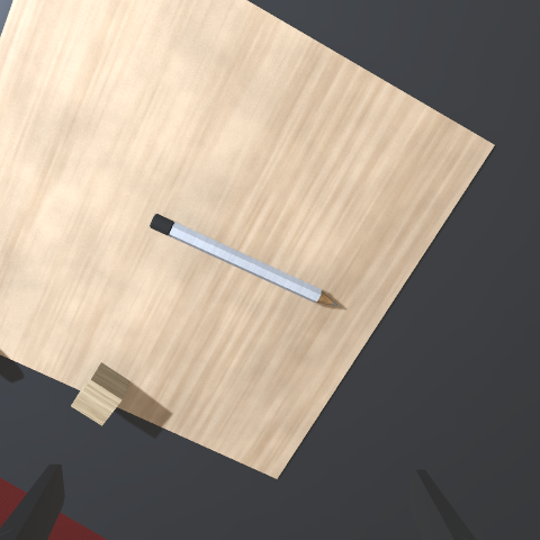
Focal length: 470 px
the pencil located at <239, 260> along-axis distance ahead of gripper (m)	0.22
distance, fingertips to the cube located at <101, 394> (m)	0.24
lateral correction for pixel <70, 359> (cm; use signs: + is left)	13
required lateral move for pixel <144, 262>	left
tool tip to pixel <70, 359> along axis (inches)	9
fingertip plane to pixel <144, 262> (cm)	23
